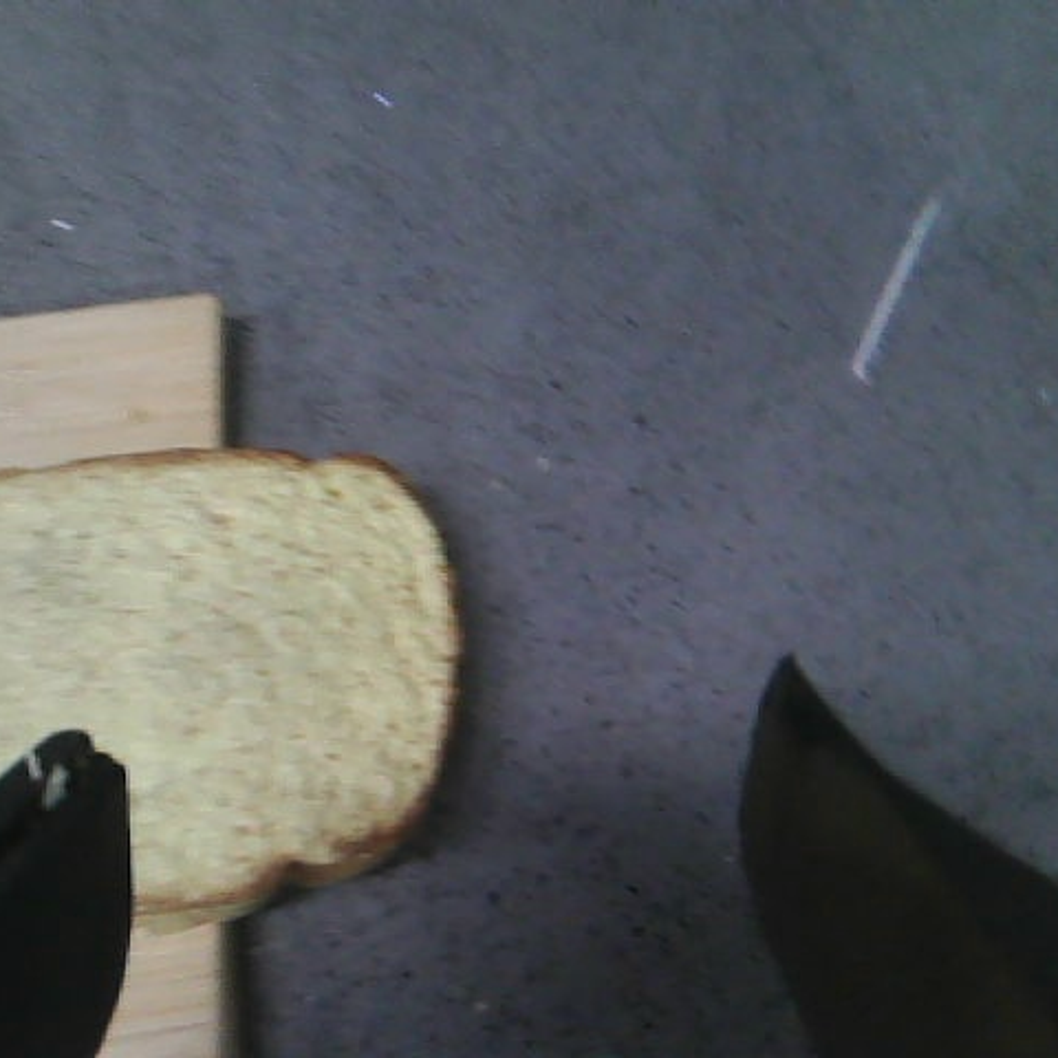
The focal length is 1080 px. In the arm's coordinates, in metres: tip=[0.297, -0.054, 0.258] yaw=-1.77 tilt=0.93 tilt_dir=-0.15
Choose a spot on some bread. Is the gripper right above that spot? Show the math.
Bread: pixel (150, 664)
Spot straight below the gripper: (485, 1009)
Error right in the image: about -0.073 m
Error up in the image: about 0.070 m
Image right, in the arm's axes = (cos(yaw), sin(yaw)) = (cos(-1.77), sin(-1.77)) = (-0.198, -0.980)
Image up, in the arm's axes = (-sin(yaw), cos(yaw)) = (0.980, -0.198)
Move = error right * image right + error up * image up = -0.073 * (-0.198, -0.980) + 0.070 * (0.980, -0.198) = (0.083, 0.058) m
Goal = tip + move = (0.297, -0.054) + (0.083, 0.058) = (0.380, 0.004) m
Distance to move = sqrt(0.083^2 + 0.058^2) = 0.101 m
Lined up (within 0.02 m)? 0.101 >= 0.02, so no
